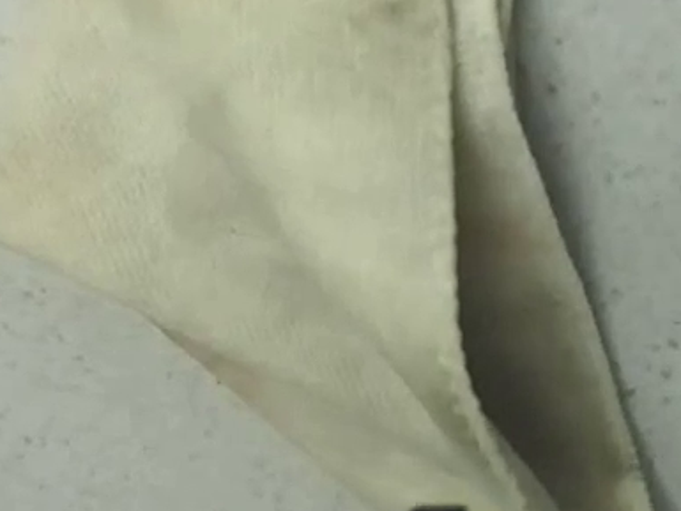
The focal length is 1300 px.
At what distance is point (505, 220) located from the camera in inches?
10.85

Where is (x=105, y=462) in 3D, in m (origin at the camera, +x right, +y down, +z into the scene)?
(-0.063, 0.057, 0.367)

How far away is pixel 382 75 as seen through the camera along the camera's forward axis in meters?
0.275

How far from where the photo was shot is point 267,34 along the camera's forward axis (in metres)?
0.284

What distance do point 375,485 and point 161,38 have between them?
11.8cm

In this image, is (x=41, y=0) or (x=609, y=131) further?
(x=41, y=0)

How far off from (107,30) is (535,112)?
97 mm

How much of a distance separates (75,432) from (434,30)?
0.540ft

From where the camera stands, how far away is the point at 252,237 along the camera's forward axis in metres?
0.306

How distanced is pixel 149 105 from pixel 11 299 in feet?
0.271

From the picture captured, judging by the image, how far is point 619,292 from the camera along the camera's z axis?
0.282 metres

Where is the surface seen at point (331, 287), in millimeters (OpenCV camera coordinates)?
(-1, 7, 300)

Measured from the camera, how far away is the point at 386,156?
0.280m

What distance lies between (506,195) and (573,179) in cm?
1.6

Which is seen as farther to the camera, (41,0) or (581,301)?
(41,0)

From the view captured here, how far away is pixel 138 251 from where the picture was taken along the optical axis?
0.321m

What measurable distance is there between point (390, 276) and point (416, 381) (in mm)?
27

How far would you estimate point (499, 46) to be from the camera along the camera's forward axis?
263 mm

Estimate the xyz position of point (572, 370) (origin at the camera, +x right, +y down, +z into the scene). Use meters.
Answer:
(0.052, 0.025, 0.286)

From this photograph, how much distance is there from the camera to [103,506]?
37.4 centimetres
